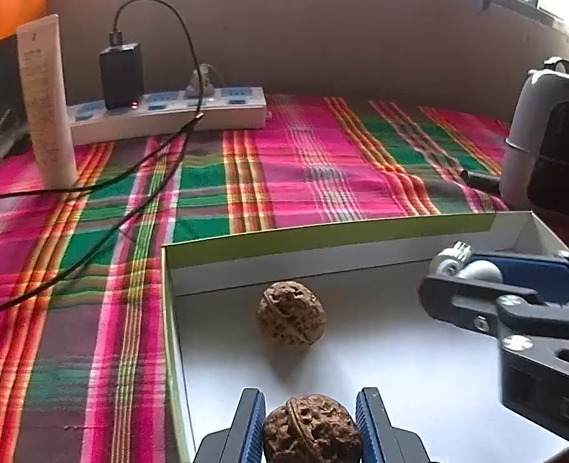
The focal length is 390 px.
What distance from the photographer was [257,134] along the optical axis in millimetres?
376

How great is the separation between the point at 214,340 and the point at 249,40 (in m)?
0.471

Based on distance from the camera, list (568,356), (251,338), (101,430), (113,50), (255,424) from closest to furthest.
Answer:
(568,356)
(255,424)
(101,430)
(251,338)
(113,50)

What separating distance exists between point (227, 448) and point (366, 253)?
15.1 centimetres

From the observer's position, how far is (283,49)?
524 mm

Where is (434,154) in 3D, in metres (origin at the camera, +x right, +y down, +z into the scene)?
(0.152, -0.084, 0.374)

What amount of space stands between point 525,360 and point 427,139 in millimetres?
382

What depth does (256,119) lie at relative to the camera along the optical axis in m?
0.384

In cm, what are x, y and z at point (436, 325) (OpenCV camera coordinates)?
(8.1, 4.8, 19.0)

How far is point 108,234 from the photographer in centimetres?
23.1

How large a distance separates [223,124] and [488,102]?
479 mm

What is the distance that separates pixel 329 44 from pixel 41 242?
1.534 feet

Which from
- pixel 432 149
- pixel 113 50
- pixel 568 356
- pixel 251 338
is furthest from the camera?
pixel 432 149

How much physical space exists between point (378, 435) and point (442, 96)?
2.021 feet

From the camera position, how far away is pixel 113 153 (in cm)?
34.5

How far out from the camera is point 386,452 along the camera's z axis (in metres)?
0.077

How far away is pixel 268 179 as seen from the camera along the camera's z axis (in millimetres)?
300

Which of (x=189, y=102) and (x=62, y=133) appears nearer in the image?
(x=62, y=133)

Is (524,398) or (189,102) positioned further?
(189,102)

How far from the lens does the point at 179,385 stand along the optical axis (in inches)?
5.44

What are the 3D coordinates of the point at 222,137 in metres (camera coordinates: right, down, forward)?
(-0.060, -0.093, 0.367)

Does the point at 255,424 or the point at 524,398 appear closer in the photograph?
the point at 524,398

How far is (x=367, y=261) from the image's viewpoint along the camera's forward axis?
0.217m
